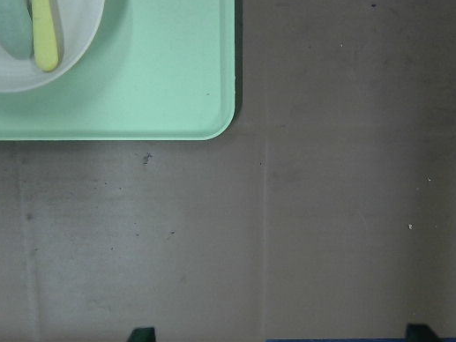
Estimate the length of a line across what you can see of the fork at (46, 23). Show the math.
Real size ~ 2.1 cm
Opposite edges: (32, 24), (55, 23)
Size in pixels = sqrt((55 - 32)**2 + (24 - 23)**2) = 23 px
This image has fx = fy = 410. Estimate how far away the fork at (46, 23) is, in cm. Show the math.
Depth = focal length * real size / size in pixels = 410 * 2.1 / 23 = 37.4 cm
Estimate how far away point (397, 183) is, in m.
0.429
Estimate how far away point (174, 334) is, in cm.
45.4
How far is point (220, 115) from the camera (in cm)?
41.2
